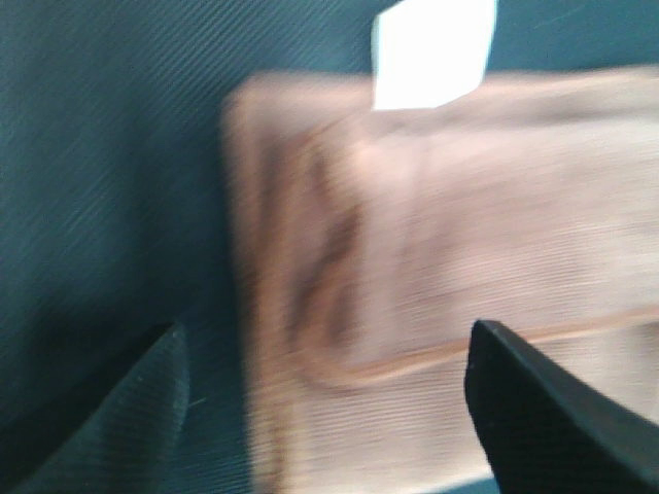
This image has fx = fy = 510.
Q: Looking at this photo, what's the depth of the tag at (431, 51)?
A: Around 0.154 metres
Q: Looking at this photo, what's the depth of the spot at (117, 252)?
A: Around 0.124 metres
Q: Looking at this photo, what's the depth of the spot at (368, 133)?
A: Around 0.149 metres
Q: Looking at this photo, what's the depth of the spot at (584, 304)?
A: Around 0.176 metres
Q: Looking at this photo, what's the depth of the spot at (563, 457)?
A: Around 0.079 metres
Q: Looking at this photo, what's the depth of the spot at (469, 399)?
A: Around 0.120 metres
